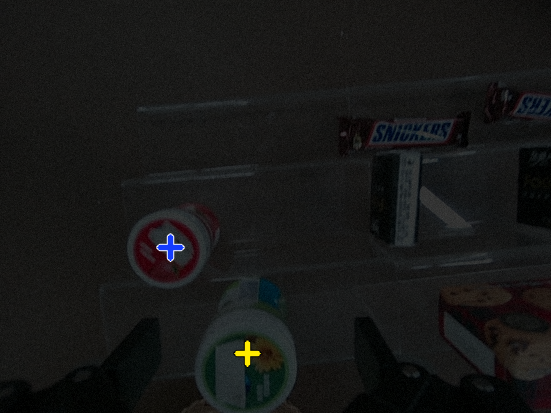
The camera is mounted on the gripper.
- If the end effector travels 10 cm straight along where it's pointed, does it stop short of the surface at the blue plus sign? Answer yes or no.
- no
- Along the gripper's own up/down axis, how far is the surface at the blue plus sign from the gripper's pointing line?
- From the hand camera's perspective, the surface at the blue plus sign is offset from the gripper centerline by 1.6 cm up.
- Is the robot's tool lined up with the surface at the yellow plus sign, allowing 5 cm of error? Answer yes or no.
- yes
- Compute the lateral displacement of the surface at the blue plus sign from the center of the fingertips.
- Seen from the wrist camera, the surface at the blue plus sign is offset from the fingertips by 6.5 cm left.
